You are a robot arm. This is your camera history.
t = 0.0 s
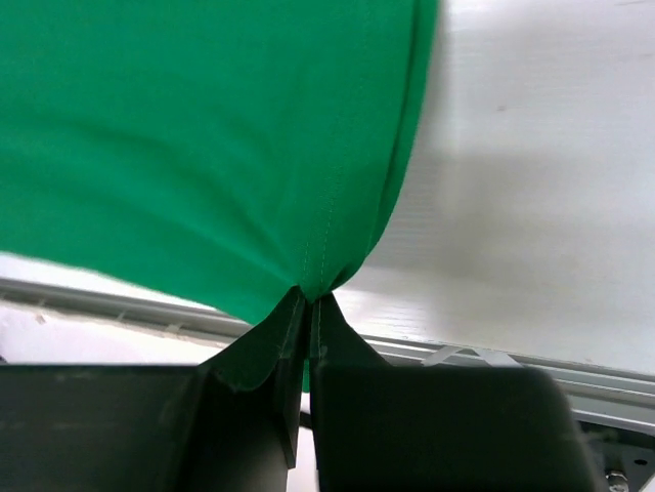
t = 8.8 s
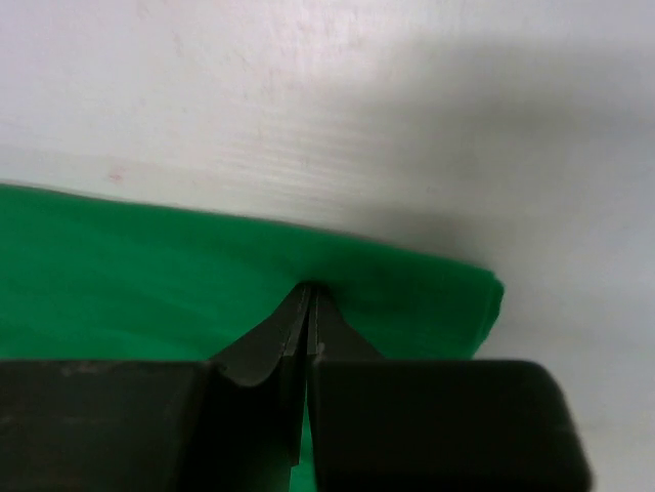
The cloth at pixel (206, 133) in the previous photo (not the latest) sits 0.170 meters from the camera.
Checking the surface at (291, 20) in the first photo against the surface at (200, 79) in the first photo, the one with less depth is the surface at (291, 20) in the first photo.
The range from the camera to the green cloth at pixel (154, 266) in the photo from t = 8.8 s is 0.156 meters.
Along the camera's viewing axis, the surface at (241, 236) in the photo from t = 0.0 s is 0.198 meters out.
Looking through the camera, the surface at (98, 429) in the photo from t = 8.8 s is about 0.031 meters away.
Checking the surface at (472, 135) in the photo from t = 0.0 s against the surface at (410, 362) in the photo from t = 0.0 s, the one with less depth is the surface at (472, 135) in the photo from t = 0.0 s.
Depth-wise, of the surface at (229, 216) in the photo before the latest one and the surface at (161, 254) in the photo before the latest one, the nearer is the surface at (229, 216) in the photo before the latest one.
